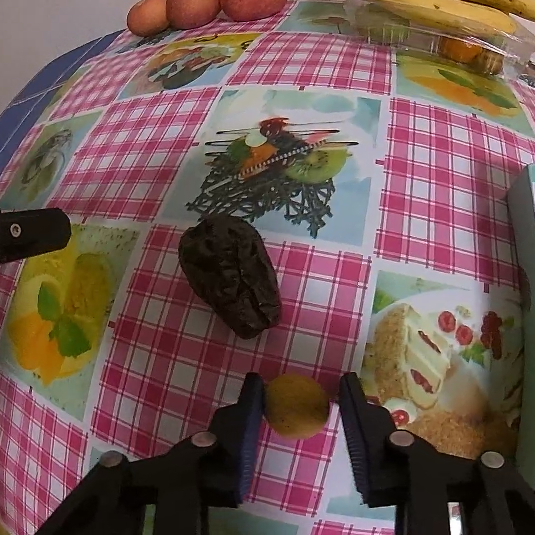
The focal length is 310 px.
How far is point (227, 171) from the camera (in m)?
0.165
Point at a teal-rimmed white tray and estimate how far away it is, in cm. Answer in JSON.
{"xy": [527, 260], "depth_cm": 12.0}
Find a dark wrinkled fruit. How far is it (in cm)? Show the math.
Location: (229, 282)
Endpoints: (204, 218), (261, 333)
Size in the image = √((261 - 204)² + (333 - 218)²) = 128 px
Real size ≈ 5.4 cm
Distance = focal length × real size / size in the image = 310 × 5.4 / 128 = 13.1 cm
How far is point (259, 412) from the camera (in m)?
0.104
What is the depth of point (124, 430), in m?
0.127
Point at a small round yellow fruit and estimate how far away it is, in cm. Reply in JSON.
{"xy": [296, 406], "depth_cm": 10.8}
